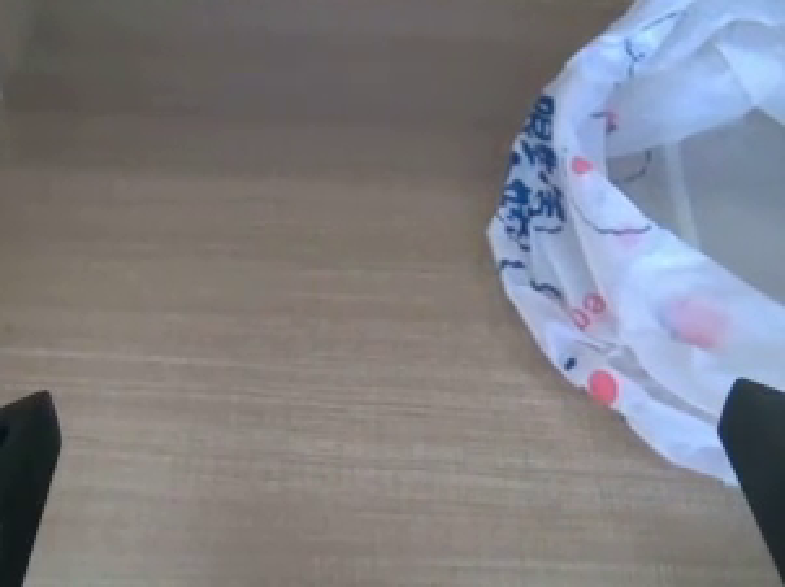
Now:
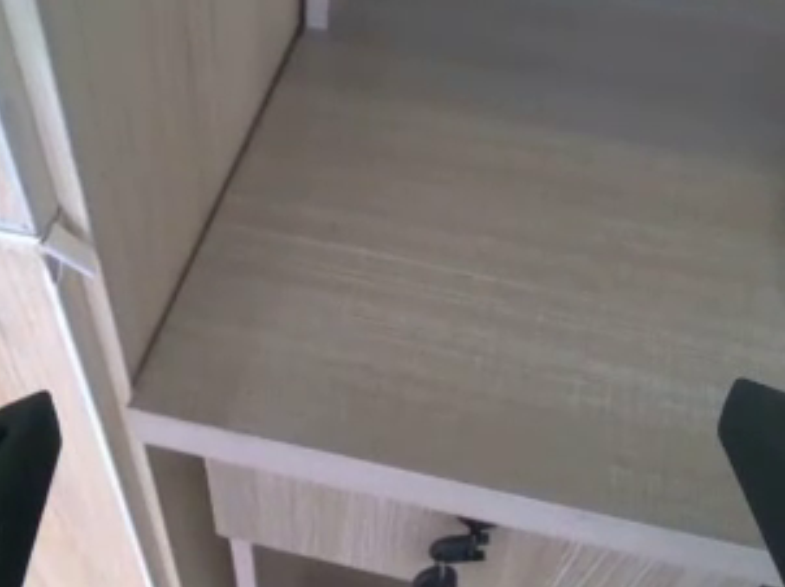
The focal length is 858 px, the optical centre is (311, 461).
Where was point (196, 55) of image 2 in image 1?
out of view
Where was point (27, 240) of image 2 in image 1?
out of view
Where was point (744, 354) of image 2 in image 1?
[454, 401]
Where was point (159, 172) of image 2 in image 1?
out of view
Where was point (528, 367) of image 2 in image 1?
[222, 457]
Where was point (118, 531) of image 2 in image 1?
out of view
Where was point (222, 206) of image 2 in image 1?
out of view
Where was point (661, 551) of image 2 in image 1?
out of view
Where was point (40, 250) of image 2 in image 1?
out of view
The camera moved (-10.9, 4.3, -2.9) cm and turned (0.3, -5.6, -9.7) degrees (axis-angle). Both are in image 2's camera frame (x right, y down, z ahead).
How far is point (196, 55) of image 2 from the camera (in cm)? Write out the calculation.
Match in image 1: out of view, so can't triangulate
Depth by eye ≈ 39.7 cm
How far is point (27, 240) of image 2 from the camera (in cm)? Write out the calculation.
Match in image 1: out of view, so can't triangulate
Depth by eye ≈ 30.9 cm
